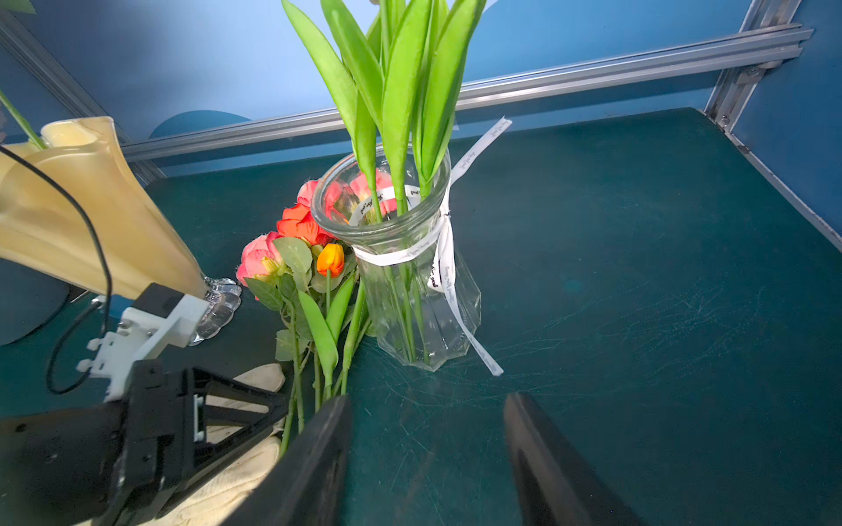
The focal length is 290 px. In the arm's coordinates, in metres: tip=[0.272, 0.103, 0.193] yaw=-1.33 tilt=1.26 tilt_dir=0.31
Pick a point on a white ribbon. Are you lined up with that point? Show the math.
White ribbon: at (442, 272)
Going straight down, the gripper lands at: (474, 504)
Error right in the image ≈ 0.001 m
Error up in the image ≈ 0.111 m
Image right, in the arm's axes = (cos(yaw), sin(yaw)) = (cos(-1.33), sin(-1.33)) = (0.238, -0.971)
Image up, in the arm's axes = (-sin(yaw), cos(yaw)) = (0.971, 0.238)
Move = error right × image right + error up × image up = 0.001 × (0.238, -0.971) + 0.111 × (0.971, 0.238) = (0.108, 0.025) m
Target = tip + move = (0.272, 0.103) + (0.108, 0.025) = (0.380, 0.128) m
Distance to move = √(0.108² + 0.025²) = 0.111 m
Lined up (within 0.02 m)? 0.111 ≥ 0.02, so no
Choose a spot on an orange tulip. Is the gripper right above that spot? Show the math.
Orange tulip: at (331, 258)
Going straight down, the gripper lands at: (474, 504)
Error right in the image ≈ -0.150 m
Error up in the image ≈ 0.225 m
Image right, in the arm's axes = (cos(yaw), sin(yaw)) = (cos(-1.33), sin(-1.33)) = (0.238, -0.971)
Image up, in the arm's axes = (-sin(yaw), cos(yaw)) = (0.971, 0.238)
Move = error right × image right + error up × image up = -0.150 × (0.238, -0.971) + 0.225 × (0.971, 0.238) = (0.183, 0.199) m
Target = tip + move = (0.272, 0.103) + (0.183, 0.199) = (0.455, 0.302) m
Distance to move = √(0.183² + 0.199²) = 0.270 m
Lined up (within 0.02 m)? 0.270 ≥ 0.02, so no
